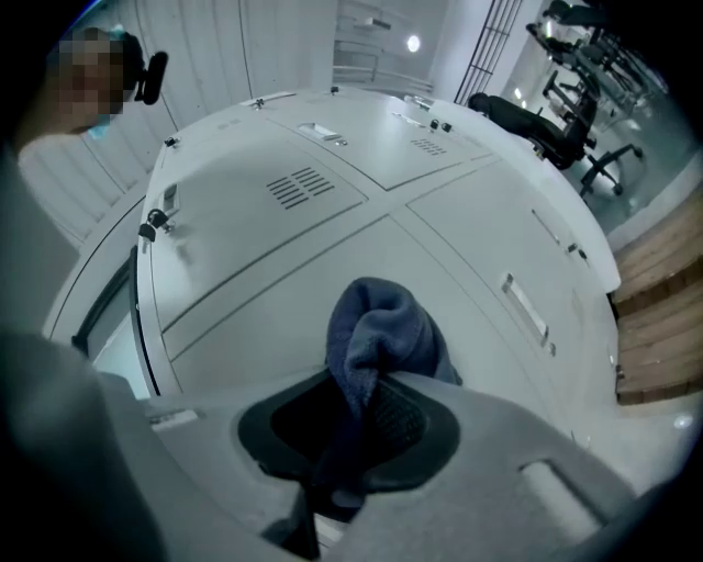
Operator: Can you estimate how far the door panel near 275,274 is from the spot at pixel 499,359? Measure in cm.
Robot: about 22.6 centimetres
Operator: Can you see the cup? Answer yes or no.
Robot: no
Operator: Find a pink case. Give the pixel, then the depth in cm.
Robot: not in this picture
Operator: How far from the spot at pixel 408,236 is the spot at pixel 488,378? Measure in cm.
Robot: about 16.0 centimetres
Operator: Where in the image can you see the cloth?
Robot: 378,328
